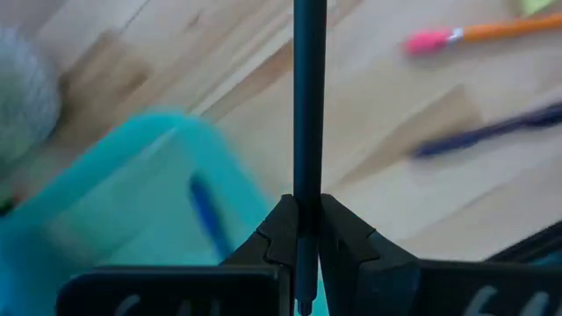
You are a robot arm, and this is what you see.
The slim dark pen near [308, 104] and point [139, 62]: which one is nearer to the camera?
It's the slim dark pen near [308, 104].
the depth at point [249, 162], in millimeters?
I'd say 223 mm.
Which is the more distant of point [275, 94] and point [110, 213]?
Point [110, 213] is more distant.
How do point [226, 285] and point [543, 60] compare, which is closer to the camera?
Should be point [226, 285].
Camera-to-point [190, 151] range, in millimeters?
That's 224 mm.
